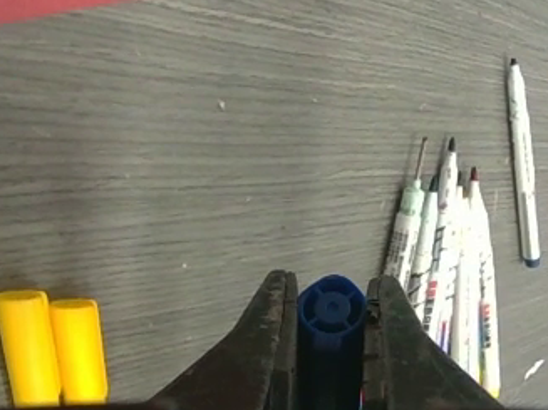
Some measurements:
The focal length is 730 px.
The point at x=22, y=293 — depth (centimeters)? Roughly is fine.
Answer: 19 cm.
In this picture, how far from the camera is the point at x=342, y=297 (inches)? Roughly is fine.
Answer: 5 in.
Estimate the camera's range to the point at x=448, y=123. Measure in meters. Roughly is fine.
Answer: 0.33 m.
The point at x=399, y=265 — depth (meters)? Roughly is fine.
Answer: 0.31 m.
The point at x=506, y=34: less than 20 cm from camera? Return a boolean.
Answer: False
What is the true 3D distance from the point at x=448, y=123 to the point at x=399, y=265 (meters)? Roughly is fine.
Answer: 0.07 m.
